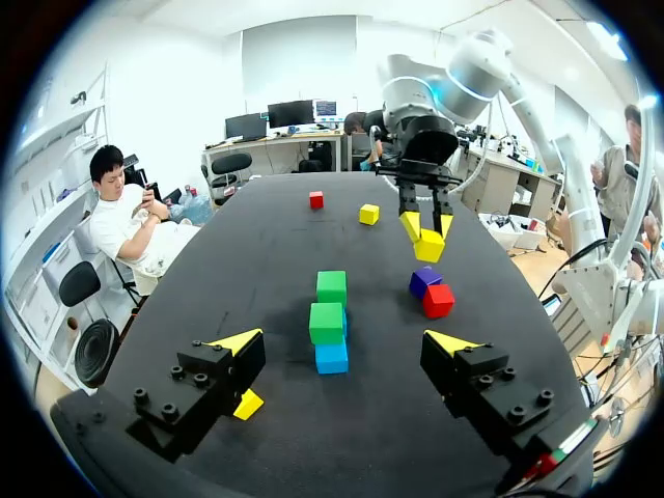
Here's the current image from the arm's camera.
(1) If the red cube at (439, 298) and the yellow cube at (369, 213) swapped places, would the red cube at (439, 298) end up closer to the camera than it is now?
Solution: No.
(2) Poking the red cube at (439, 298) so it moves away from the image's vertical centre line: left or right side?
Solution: Left.
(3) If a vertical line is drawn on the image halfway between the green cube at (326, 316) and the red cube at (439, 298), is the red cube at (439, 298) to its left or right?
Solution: Right.
